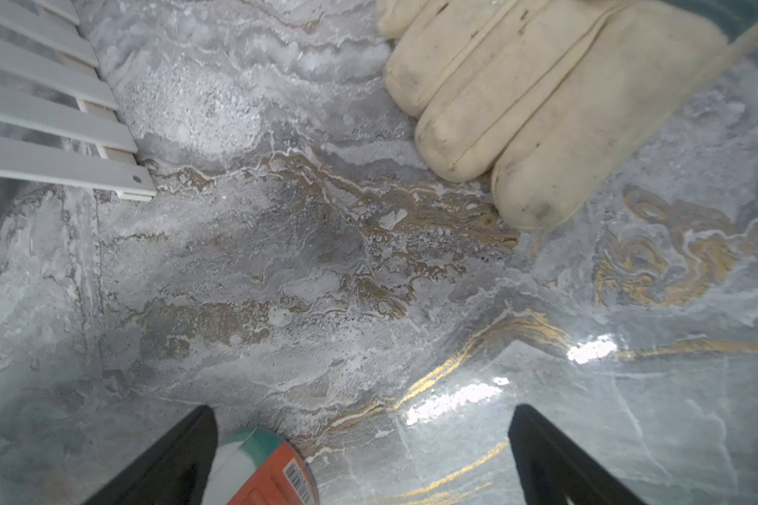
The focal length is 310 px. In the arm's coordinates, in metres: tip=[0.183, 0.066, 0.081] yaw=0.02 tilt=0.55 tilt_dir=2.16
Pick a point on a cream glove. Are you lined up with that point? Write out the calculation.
Cream glove: at (537, 78)
Spot straight below the gripper: (412, 346)
Gap right in the picture ≈ 0.057 m
Gap up in the picture ≈ 0.122 m
Picture right, in the arm's axes = (cos(yaw), sin(yaw)) = (cos(0.02), sin(0.02)) = (1.000, 0.020)
Picture up, in the arm's axes = (-sin(yaw), cos(yaw)) = (-0.020, 1.000)
Move = gap right × picture right + gap up × picture up = 0.057 × (1.000, 0.020) + 0.122 × (-0.020, 1.000) = (0.055, 0.123) m
Target = tip + move = (0.183, 0.066) + (0.055, 0.123) = (0.238, 0.189) m
Distance to move = √(0.055² + 0.123²) = 0.135 m
Lined up (within 0.02 m)? 0.135 ≥ 0.02, so no
